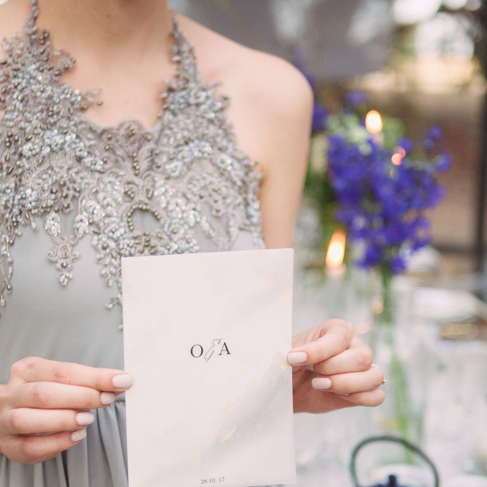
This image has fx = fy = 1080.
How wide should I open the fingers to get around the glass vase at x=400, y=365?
0.08 metres
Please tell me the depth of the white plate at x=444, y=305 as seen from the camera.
2.33 metres
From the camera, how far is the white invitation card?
0.88 metres
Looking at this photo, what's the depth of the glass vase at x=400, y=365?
1.54 metres
